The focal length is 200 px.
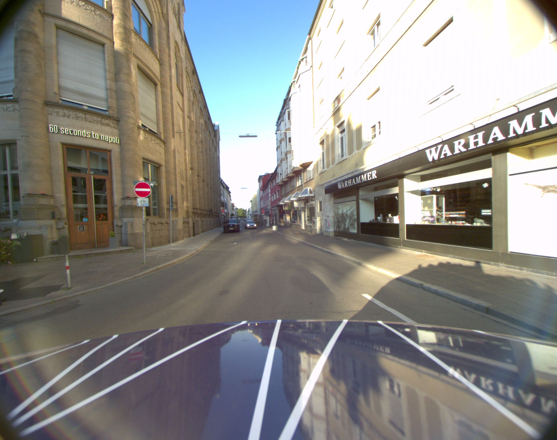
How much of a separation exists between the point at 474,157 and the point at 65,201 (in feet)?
51.8

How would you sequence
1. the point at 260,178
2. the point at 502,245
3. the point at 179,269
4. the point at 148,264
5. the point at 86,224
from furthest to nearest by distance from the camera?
1. the point at 260,178
2. the point at 86,224
3. the point at 148,264
4. the point at 179,269
5. the point at 502,245

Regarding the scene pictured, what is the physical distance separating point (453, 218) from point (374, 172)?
657 cm

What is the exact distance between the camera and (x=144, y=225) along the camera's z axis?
1101cm

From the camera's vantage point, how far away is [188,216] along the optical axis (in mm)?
17326

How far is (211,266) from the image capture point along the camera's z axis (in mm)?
7493

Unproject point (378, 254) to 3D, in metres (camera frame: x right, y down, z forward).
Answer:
(4.13, 1.36, 8.14)

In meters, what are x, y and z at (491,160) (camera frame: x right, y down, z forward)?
(5.84, -1.70, 5.39)

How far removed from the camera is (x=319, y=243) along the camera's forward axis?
1216cm

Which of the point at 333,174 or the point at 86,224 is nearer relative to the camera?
the point at 86,224

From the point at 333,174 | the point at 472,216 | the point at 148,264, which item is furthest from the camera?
the point at 333,174

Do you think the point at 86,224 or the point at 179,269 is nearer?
the point at 179,269

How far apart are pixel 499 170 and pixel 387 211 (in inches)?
456

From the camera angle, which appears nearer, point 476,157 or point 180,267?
point 476,157

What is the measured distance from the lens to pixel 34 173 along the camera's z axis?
8.45 m

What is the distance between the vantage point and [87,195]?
385 inches

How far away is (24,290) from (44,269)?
8.46 ft

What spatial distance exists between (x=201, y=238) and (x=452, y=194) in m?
18.4

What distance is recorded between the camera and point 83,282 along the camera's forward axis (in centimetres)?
605

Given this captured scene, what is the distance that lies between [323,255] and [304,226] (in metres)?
13.0

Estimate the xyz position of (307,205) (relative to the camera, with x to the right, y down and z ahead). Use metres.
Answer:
(2.96, -1.74, 20.49)

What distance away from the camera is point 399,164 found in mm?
7408

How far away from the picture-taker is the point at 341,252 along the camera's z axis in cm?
918
